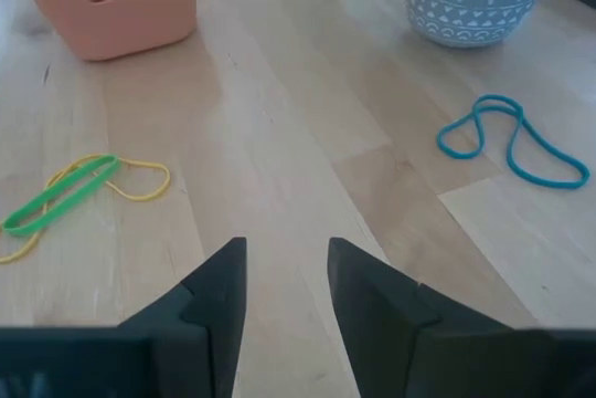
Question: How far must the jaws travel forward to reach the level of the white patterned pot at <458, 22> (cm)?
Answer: 20.1 cm.

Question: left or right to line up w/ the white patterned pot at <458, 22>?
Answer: Right.

